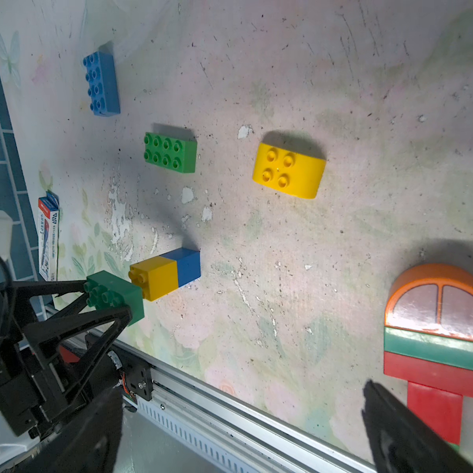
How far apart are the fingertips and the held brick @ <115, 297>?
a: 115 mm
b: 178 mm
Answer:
b
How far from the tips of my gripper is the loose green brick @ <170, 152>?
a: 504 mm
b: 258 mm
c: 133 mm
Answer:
b
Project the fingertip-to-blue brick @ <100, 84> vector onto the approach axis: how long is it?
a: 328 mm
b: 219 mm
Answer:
a
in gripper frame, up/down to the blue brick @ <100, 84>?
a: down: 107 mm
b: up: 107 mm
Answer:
b
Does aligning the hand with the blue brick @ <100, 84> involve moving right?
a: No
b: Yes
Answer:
a
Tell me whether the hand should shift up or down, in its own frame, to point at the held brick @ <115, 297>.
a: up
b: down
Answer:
b
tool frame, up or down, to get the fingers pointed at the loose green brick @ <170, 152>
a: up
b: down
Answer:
a
